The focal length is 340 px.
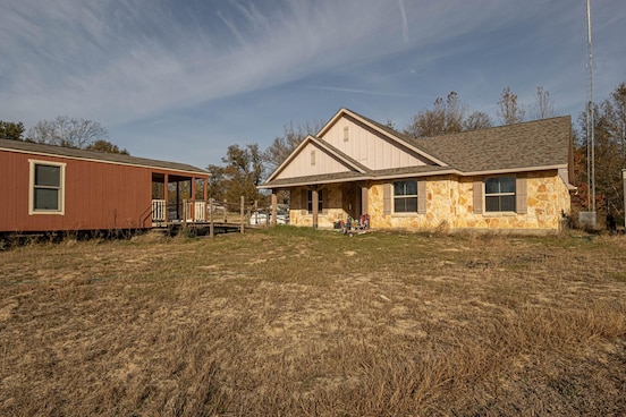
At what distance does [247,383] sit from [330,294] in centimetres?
294

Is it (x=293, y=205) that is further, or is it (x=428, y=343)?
(x=293, y=205)

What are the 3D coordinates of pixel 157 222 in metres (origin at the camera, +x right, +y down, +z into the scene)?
(-7.11, 0.65, 15.78)

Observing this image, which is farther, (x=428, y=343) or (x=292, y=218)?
(x=292, y=218)

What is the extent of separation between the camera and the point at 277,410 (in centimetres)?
244

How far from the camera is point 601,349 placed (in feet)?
11.1

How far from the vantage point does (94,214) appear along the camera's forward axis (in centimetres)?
1358

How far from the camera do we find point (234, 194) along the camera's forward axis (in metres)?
44.6

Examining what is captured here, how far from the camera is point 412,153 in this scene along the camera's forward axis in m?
16.6

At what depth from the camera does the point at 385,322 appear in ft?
14.0

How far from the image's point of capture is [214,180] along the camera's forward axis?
54.1m

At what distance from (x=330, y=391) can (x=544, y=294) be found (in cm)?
452

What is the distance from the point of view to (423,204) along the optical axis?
52.4 feet

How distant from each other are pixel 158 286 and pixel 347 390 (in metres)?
4.69

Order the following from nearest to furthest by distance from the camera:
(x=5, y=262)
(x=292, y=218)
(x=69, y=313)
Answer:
(x=69, y=313)
(x=5, y=262)
(x=292, y=218)

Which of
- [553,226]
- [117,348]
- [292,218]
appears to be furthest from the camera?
[292,218]

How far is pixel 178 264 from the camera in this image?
8.68 meters

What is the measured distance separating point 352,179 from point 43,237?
12644 millimetres

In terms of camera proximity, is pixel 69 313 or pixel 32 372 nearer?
pixel 32 372

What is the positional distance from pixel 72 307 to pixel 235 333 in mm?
2795

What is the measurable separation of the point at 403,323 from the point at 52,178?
13816mm

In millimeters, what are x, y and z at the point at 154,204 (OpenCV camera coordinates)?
(-7201, -173, 15783)

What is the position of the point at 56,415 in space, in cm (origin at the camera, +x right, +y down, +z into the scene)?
(-181, 146, 242)
